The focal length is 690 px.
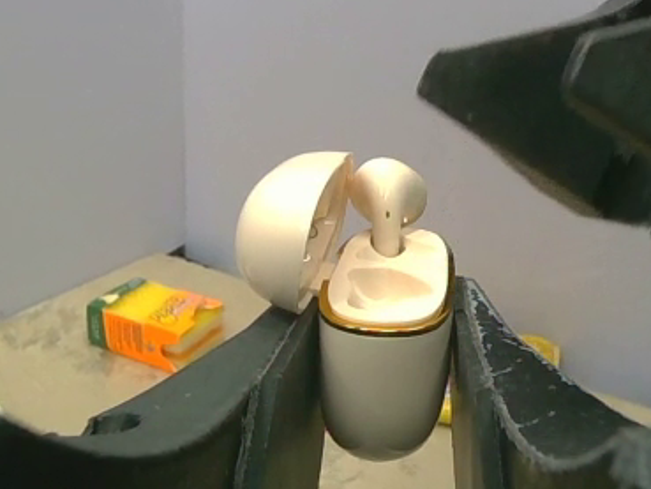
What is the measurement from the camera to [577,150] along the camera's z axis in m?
0.191

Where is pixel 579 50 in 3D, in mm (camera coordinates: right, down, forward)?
(47, -36, 121)

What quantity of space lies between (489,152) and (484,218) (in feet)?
0.244

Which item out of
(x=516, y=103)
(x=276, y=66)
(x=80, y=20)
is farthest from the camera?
(x=276, y=66)

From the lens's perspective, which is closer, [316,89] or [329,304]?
[329,304]

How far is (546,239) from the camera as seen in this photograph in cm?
71.7

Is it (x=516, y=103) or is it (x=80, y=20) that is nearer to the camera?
(x=516, y=103)

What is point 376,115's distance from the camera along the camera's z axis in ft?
2.558

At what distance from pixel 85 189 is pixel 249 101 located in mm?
216

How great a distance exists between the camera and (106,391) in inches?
26.78

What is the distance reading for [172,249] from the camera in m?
0.992

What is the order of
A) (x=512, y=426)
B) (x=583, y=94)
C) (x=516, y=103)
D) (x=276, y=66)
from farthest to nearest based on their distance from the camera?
(x=276, y=66) → (x=516, y=103) → (x=583, y=94) → (x=512, y=426)

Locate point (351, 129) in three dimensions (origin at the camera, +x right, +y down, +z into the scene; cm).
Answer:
(3.2, -13.5, 80.4)

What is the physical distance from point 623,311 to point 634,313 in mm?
11

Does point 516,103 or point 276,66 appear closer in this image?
point 516,103

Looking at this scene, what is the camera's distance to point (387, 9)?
28.73 inches

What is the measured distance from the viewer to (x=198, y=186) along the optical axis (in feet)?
3.173

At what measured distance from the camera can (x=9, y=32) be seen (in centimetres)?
70.5

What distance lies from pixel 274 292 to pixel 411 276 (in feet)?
0.085

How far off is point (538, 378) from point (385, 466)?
52.4cm

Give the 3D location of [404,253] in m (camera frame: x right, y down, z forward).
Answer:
(0.015, 0.002, 0.131)

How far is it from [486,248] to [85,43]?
0.495 m

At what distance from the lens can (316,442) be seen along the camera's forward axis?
120 mm
